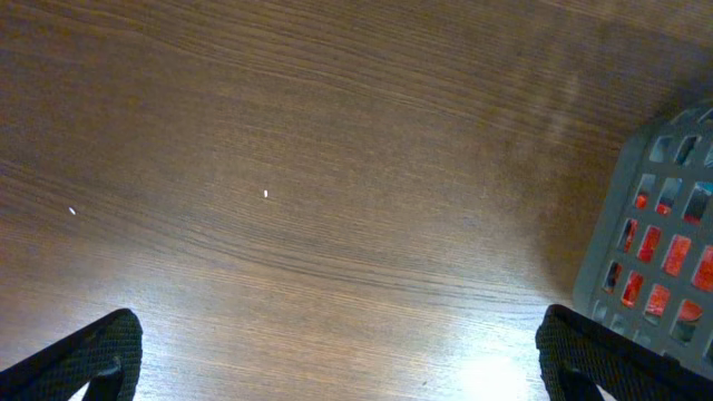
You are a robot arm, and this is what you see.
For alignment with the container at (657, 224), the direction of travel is right.
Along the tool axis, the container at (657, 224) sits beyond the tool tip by 16.3 cm.
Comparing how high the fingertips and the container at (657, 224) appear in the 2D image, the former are lower.
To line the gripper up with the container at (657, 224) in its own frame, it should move 22.4 cm right and 6.1 cm down.
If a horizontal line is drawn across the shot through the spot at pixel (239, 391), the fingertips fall above it.
